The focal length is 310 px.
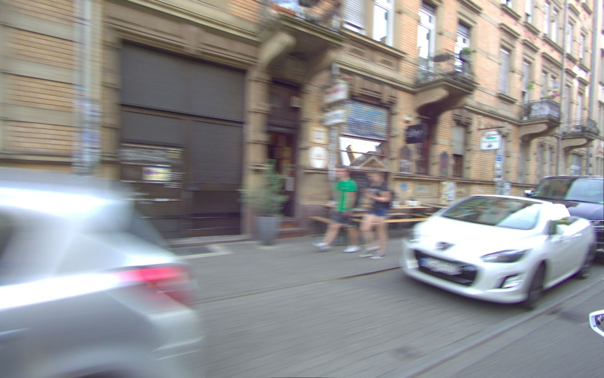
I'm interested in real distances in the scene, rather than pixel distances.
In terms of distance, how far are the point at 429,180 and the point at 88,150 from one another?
32.4ft

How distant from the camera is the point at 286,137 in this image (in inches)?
330

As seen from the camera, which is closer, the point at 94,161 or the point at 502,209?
the point at 94,161

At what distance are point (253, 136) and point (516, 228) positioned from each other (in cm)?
518

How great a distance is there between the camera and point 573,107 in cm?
1968

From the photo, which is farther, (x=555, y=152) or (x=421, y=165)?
(x=555, y=152)

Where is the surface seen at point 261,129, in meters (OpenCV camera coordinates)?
(-0.99, -1.38, 7.22)

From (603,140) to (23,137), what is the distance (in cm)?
3188

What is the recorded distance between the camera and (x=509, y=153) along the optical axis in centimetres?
1445

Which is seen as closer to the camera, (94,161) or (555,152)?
(94,161)

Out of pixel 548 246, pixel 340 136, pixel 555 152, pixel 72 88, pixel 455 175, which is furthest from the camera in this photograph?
pixel 555 152

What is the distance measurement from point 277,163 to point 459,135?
25.8 ft

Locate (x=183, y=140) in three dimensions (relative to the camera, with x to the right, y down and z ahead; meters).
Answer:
(-2.48, -0.99, 6.35)

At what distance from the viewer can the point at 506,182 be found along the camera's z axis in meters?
12.4

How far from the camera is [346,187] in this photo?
6.13 m

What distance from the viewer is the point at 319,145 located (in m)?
8.14

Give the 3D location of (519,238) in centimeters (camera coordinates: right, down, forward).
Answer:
(284, 60, 409)

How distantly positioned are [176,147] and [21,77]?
2.46 meters

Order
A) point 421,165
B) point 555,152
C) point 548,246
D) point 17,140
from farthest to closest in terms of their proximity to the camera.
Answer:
1. point 555,152
2. point 421,165
3. point 17,140
4. point 548,246

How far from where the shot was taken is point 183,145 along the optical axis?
21.0 feet

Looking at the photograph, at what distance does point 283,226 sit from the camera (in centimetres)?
753

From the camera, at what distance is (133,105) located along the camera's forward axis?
5838 mm

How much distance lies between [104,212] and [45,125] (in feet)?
15.5
